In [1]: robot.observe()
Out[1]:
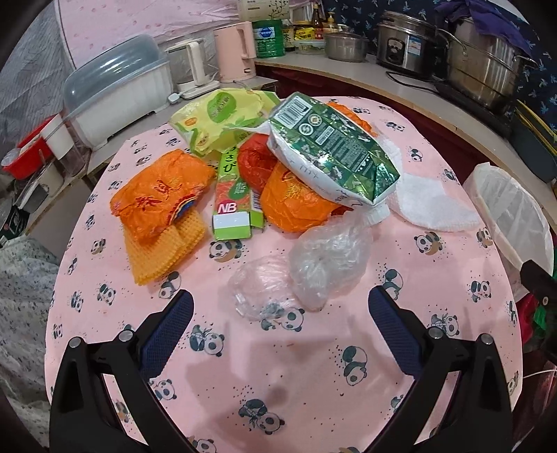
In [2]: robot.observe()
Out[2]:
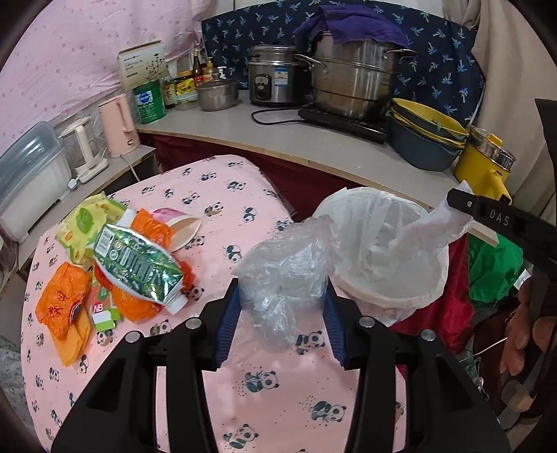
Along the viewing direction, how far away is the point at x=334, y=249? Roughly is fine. Approximately 118 mm.
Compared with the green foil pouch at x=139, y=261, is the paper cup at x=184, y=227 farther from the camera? yes
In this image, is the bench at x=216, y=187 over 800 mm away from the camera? no
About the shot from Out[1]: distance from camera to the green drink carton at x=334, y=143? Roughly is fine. Roughly 170 mm from the viewpoint.
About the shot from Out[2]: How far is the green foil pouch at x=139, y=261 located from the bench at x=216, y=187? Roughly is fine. That's roughly 248 mm.
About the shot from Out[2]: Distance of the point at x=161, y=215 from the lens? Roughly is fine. Roughly 312 mm.
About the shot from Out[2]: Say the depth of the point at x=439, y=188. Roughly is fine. It's about 404 mm away.
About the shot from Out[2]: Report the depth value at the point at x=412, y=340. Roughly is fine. That's 64 mm.
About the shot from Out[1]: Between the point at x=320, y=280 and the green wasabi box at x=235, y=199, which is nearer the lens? The point at x=320, y=280, it seems.
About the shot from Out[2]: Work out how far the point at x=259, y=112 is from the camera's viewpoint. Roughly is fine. The camera is 694 mm from the point at x=259, y=112.
